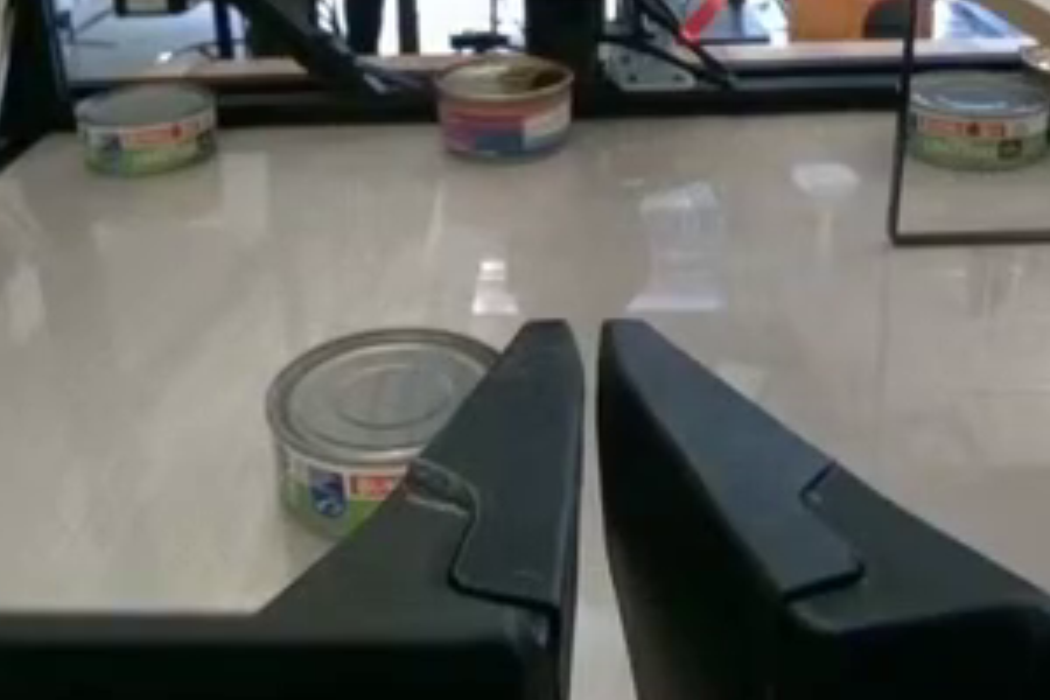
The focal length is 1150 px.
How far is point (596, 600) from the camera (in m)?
0.343
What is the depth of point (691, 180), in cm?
66.4
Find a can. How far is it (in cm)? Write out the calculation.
Location: (369, 397)
Edges: (284, 500), (418, 329)
Size in the image = sqrt((418 - 284)^2 + (500 - 329)^2) = 217 px
True size: about 7.7 cm
Depth = focal length * true size / size in the image = 1150 * 7.7 / 217 = 40.8 cm
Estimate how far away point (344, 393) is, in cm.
39.2
